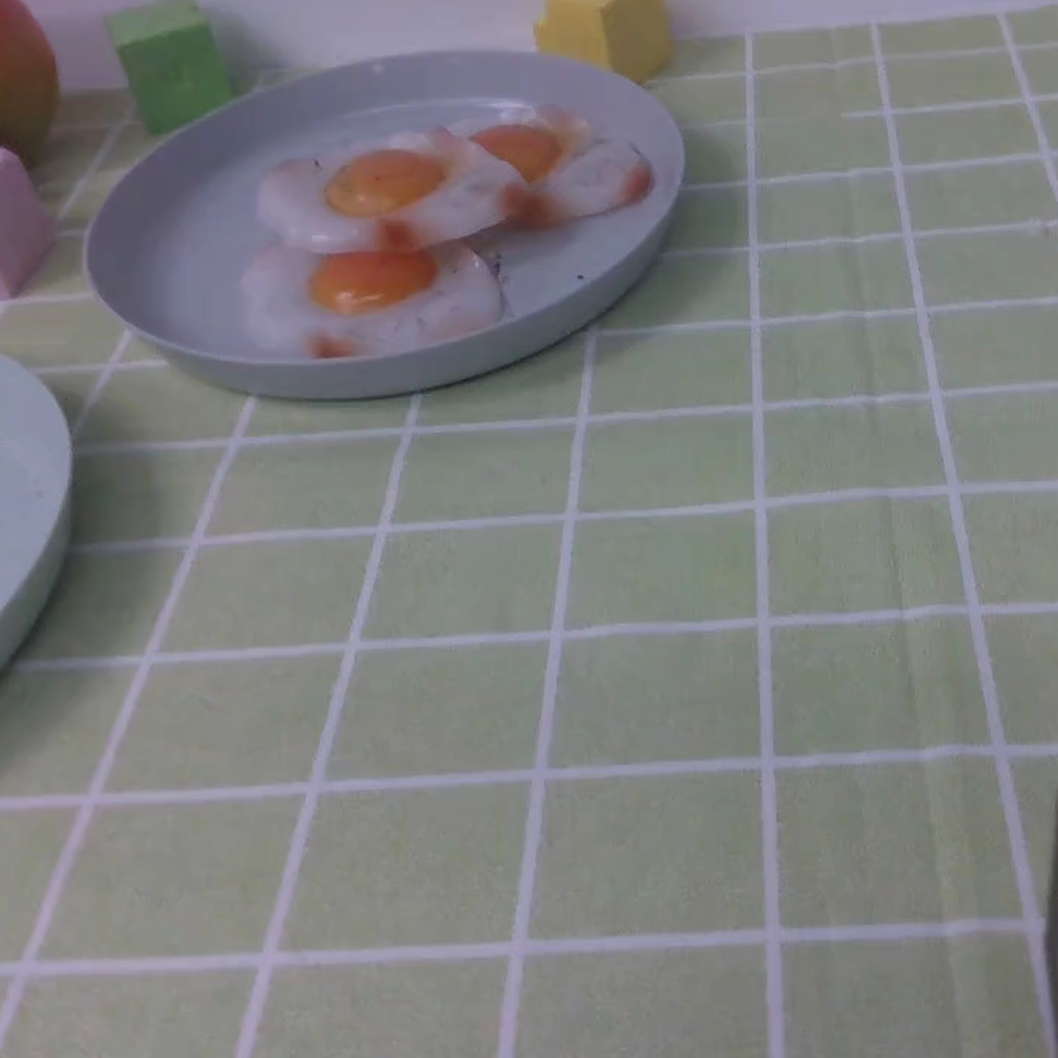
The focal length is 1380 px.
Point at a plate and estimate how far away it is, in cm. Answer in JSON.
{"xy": [179, 234], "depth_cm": 45.7}
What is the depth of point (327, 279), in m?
0.421
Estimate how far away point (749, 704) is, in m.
0.300
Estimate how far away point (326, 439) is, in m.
0.379
